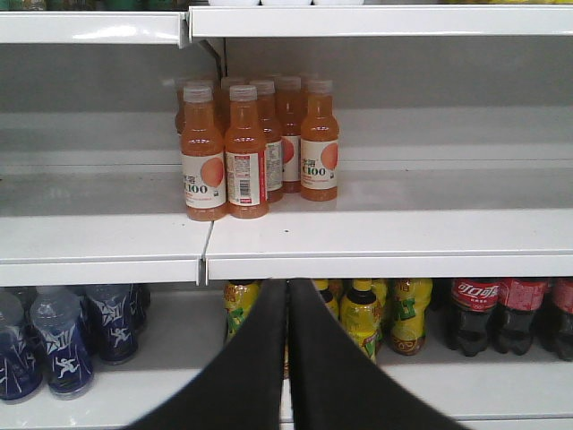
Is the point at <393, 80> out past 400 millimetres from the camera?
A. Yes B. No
A. Yes
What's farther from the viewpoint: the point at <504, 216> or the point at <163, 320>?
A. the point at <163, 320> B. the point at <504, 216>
A. the point at <163, 320>
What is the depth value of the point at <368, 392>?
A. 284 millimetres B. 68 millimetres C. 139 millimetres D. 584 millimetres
B. 68 millimetres
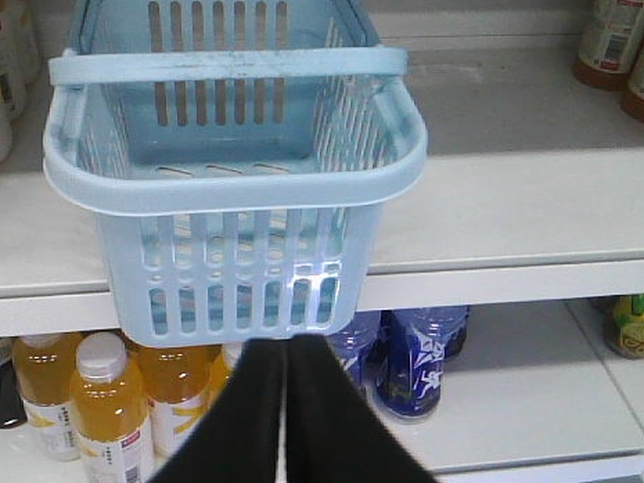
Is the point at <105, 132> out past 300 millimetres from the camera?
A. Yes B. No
A. Yes
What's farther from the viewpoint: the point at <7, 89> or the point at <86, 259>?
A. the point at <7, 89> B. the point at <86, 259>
A. the point at <7, 89>
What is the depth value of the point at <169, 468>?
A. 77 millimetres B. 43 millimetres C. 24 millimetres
A. 77 millimetres
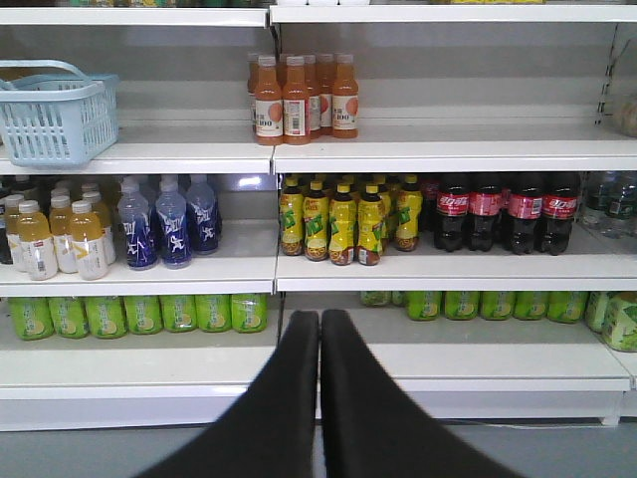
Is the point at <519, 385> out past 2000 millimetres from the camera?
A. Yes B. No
B. No
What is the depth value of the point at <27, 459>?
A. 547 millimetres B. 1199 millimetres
B. 1199 millimetres
